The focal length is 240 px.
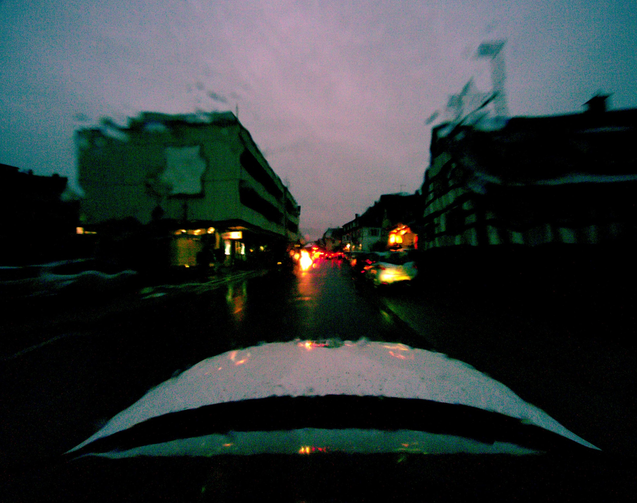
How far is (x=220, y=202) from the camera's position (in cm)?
1811

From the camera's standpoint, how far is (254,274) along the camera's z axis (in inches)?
645

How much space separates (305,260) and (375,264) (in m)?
54.7

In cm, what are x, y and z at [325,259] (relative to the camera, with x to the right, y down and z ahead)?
(50, 185, 4617)

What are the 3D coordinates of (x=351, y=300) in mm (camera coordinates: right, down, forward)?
(895, 1547, 7489)

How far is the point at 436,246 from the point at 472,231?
4.57 meters

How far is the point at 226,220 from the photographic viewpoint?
711 inches

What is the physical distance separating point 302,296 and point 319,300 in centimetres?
105

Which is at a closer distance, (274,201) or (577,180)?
(577,180)

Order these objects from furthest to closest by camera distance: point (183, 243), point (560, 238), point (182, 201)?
point (182, 201)
point (183, 243)
point (560, 238)

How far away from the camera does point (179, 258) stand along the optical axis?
16926 millimetres

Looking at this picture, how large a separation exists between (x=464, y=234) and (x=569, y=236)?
3.68 m

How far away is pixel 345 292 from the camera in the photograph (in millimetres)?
8758

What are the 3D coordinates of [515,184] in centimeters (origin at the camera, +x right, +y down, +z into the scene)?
(504, -170, 624)

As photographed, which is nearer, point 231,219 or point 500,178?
point 500,178

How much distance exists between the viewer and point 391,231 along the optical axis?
32061mm

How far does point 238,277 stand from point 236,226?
5689 mm

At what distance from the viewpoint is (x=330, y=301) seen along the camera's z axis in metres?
7.46

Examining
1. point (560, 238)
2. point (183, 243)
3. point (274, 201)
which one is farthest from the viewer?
point (274, 201)

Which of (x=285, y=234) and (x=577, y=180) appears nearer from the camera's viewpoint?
(x=577, y=180)

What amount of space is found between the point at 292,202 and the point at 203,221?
2357 centimetres

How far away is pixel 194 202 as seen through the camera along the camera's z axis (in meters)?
18.1

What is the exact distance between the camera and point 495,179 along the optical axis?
642cm
